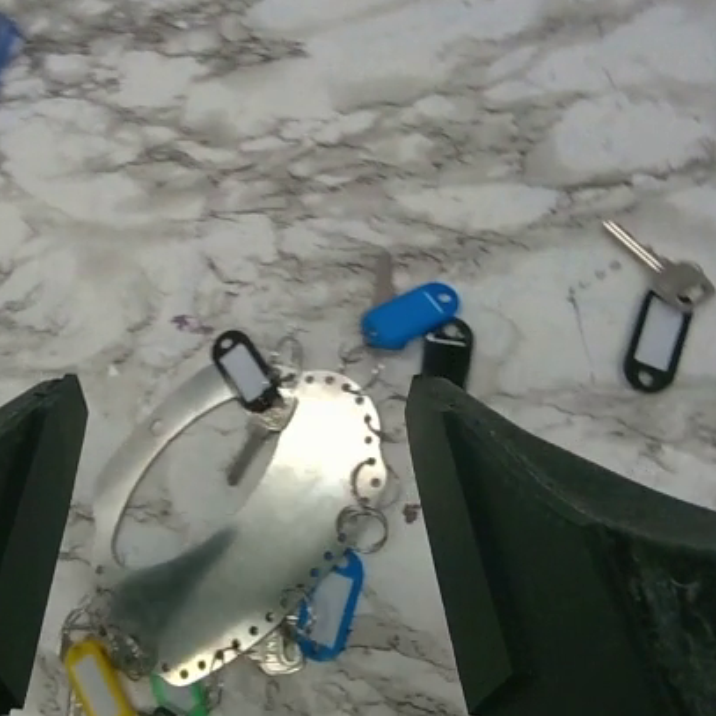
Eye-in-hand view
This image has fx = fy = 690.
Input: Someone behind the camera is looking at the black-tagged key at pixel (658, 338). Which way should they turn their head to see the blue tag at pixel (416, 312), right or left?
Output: left
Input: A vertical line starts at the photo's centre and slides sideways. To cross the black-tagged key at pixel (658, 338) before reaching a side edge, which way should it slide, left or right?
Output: right
